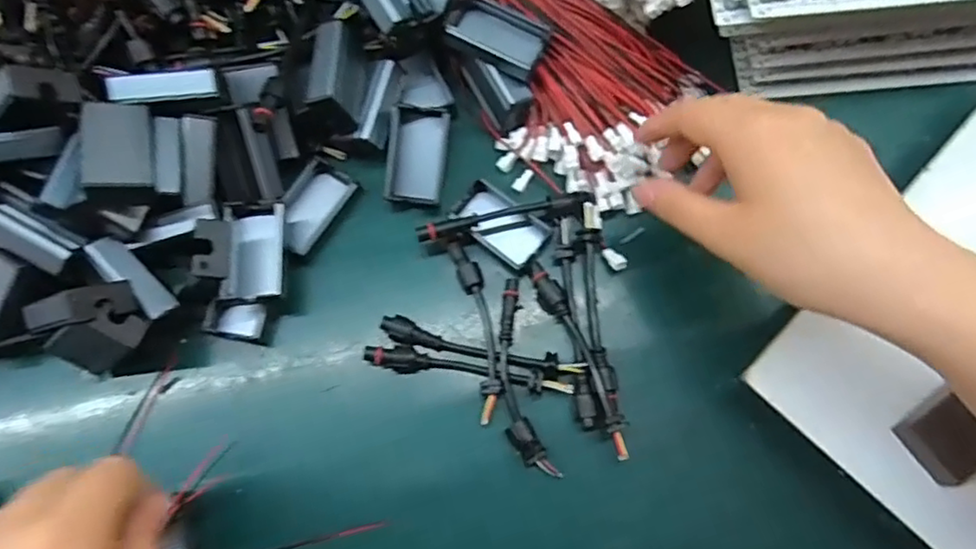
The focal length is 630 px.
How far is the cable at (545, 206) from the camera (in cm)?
33.9
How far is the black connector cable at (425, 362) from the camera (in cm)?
32.6
